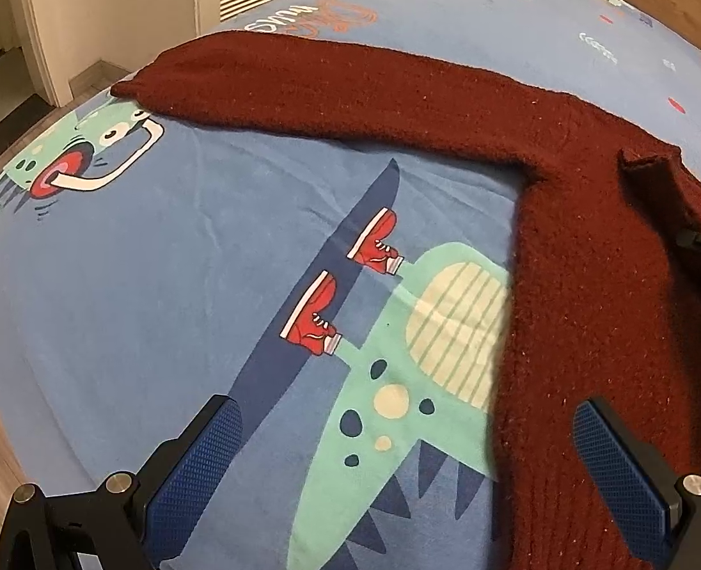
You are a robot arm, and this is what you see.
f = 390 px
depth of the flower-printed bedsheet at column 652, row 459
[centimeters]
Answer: Not found.
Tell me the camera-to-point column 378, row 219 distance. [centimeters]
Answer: 24.8
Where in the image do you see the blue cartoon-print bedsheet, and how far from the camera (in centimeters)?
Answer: column 179, row 269, 22.3 cm
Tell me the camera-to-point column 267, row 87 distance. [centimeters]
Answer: 29.8
